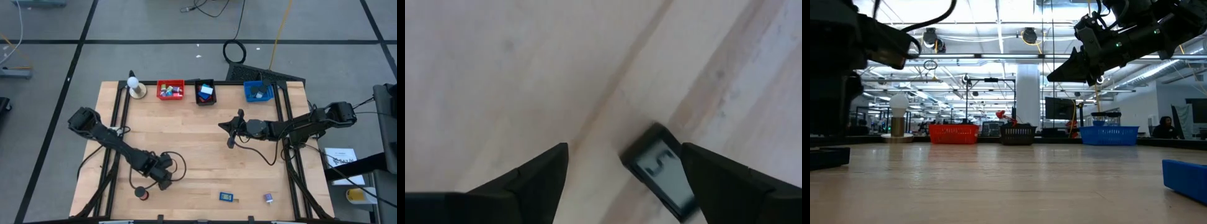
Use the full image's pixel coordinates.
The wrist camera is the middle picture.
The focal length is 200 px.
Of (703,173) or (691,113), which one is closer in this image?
(703,173)

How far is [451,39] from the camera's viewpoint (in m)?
0.113

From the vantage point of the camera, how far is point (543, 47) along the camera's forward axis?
0.119m

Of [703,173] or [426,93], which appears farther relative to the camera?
[426,93]

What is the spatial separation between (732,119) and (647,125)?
0.061 meters

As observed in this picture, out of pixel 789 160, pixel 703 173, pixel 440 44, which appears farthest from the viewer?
pixel 789 160

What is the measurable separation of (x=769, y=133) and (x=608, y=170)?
12.0 cm

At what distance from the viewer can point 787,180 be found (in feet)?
0.502

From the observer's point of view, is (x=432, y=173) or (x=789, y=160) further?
(x=789, y=160)

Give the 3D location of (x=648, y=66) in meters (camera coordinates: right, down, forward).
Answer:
(0.028, -0.030, 0.128)

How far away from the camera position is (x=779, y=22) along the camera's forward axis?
133mm

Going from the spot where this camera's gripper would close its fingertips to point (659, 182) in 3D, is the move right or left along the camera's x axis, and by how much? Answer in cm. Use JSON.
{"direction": "right", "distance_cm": 2.5}

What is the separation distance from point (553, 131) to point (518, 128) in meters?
0.022

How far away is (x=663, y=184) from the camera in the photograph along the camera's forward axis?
0.419 feet

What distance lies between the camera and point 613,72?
12.6 cm

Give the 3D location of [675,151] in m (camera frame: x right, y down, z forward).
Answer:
(0.045, 0.023, 0.127)

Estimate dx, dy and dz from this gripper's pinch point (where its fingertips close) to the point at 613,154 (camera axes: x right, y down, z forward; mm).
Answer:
(-4, 8, 25)

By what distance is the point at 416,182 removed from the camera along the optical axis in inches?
4.85

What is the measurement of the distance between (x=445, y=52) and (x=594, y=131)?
9.8 cm

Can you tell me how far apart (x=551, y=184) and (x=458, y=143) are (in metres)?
0.080

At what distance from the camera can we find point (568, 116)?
127mm

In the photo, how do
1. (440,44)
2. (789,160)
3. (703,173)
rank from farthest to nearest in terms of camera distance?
(789,160), (440,44), (703,173)

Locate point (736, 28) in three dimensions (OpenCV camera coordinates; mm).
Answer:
(86, -56, 130)

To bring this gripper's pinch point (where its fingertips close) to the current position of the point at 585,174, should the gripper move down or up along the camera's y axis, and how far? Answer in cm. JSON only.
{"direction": "down", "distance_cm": 2.1}

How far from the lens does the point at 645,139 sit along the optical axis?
128 mm

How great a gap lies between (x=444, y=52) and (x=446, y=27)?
14 mm

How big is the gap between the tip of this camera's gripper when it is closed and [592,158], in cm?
3.2
